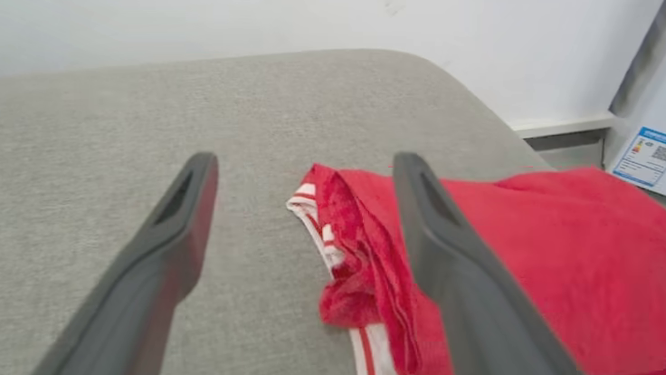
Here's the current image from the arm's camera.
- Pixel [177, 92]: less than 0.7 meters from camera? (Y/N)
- Y
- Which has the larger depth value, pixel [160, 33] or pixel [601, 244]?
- That would be pixel [160, 33].
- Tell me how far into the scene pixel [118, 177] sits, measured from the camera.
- 0.268 meters from the camera.
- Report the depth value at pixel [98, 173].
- Around 0.269 meters.
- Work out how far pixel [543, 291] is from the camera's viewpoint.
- Roughly 0.198 meters.
